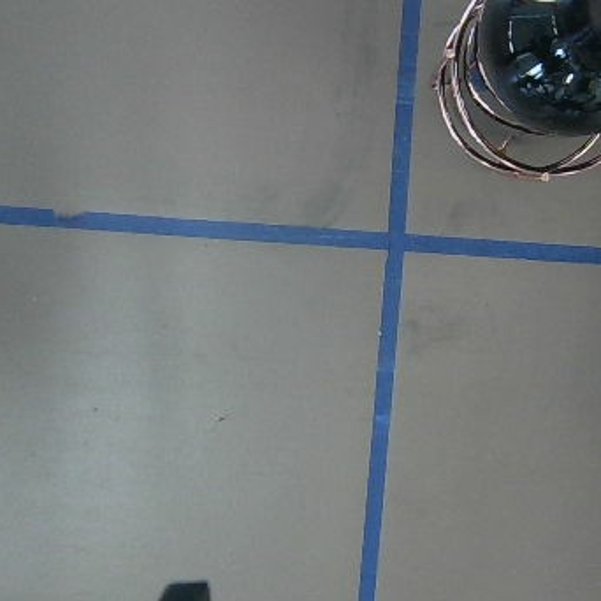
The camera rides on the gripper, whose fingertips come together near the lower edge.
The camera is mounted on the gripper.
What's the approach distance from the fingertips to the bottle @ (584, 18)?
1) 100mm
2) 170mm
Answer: 1) 100mm
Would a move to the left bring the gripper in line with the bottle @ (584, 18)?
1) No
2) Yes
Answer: 1) No
